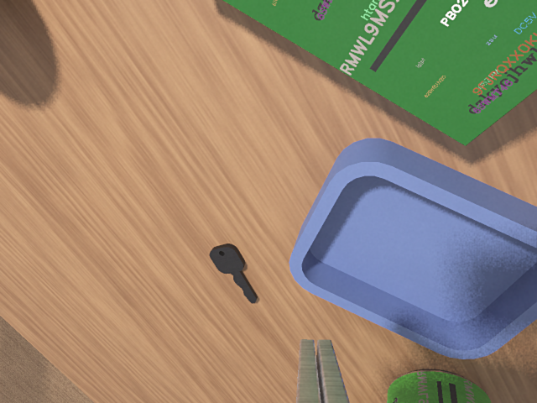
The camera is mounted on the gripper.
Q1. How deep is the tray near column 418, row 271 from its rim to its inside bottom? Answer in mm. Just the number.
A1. 20

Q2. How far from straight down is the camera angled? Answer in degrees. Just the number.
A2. 36

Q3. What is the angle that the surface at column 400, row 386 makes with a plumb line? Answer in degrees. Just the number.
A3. 0

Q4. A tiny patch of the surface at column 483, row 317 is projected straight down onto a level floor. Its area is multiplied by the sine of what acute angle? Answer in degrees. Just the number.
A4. 1

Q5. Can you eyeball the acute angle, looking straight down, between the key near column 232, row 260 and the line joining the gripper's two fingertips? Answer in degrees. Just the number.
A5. 64

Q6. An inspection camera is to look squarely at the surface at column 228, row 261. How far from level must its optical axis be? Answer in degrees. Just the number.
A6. 90

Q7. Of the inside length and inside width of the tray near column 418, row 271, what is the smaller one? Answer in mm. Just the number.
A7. 74

